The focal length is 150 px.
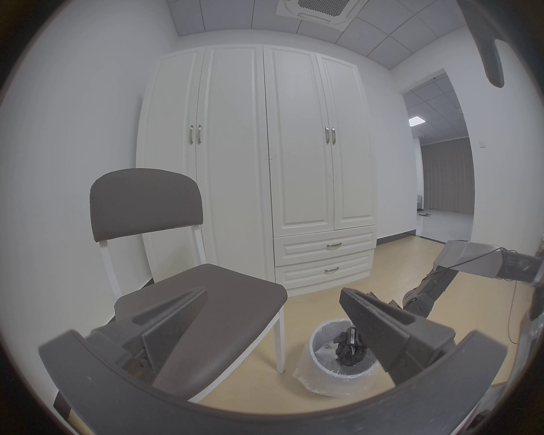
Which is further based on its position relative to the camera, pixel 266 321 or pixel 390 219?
pixel 390 219

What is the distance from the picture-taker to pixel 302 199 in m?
0.842

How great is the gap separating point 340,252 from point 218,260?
785mm

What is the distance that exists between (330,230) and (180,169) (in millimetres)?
961

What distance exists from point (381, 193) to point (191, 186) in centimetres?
201.1

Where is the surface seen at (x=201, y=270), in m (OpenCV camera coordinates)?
(-0.250, 0.184, 0.475)

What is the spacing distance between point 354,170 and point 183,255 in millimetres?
1194

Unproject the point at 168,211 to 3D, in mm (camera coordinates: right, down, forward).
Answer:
(-346, -21, 429)

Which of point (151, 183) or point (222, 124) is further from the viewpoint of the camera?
point (222, 124)

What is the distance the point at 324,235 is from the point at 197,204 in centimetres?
73.3

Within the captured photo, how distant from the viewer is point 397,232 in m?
1.734

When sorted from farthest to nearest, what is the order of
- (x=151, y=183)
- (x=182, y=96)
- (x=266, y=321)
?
(x=182, y=96) → (x=151, y=183) → (x=266, y=321)

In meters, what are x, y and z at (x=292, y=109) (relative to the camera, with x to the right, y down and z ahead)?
(0.123, -0.649, 0.751)

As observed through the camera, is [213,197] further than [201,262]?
Yes

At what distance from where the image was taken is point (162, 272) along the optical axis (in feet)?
2.467

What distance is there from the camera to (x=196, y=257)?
0.779 meters

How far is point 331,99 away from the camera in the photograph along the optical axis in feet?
2.546

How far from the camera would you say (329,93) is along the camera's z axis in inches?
30.19

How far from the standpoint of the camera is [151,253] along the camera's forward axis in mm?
723

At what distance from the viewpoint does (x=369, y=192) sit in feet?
3.004

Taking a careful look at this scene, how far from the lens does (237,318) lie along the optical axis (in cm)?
26.1

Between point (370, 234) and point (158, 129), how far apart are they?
155.8 cm

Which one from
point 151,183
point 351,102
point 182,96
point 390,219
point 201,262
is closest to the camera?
point 151,183
